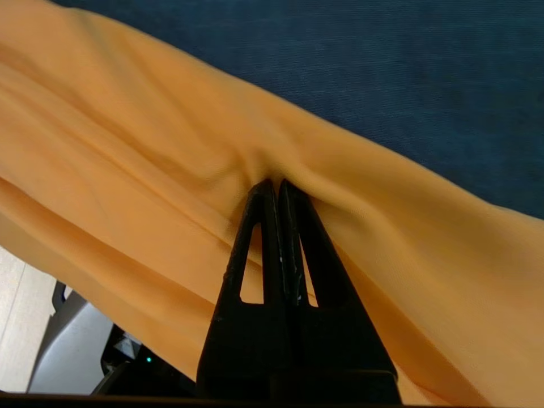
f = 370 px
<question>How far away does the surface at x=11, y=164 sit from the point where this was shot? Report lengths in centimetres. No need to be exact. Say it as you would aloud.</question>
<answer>Fifteen centimetres.</answer>
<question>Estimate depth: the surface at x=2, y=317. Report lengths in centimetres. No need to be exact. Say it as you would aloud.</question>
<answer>One hundred four centimetres.</answer>
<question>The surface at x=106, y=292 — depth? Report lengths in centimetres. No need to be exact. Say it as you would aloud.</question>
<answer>Sixteen centimetres.</answer>
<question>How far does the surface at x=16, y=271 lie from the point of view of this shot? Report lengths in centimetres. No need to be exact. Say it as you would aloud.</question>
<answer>Ninety-seven centimetres.</answer>
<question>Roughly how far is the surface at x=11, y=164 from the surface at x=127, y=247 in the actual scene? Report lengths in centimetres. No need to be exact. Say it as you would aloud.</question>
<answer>Six centimetres.</answer>
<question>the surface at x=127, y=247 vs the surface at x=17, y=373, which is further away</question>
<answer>The surface at x=17, y=373.</answer>
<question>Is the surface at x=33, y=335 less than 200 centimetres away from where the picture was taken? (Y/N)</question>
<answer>Y.</answer>
